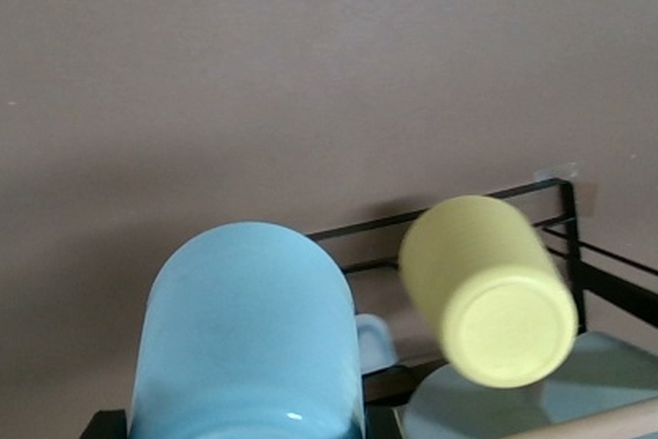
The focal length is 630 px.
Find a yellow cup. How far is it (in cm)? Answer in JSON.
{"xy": [488, 291], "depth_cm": 26.1}
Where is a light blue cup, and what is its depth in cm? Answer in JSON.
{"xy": [251, 405], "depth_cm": 13.2}
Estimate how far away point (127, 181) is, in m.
0.389
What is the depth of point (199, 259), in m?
0.195
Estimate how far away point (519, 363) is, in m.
0.269
